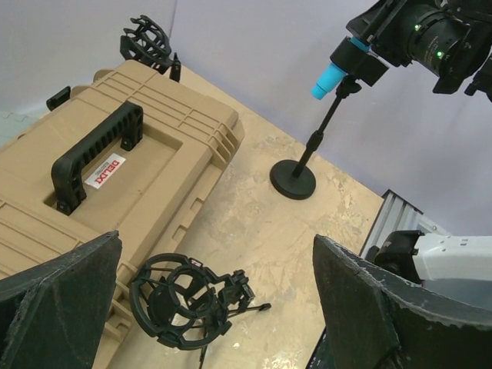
**For alignment with the red-and-white label located at (106,169), would you move the gripper left or right?**
left

**The red-and-white label located at (106,169) — how far ahead of the fingertips along the approach axis (cm)? Digits only.**
21.0

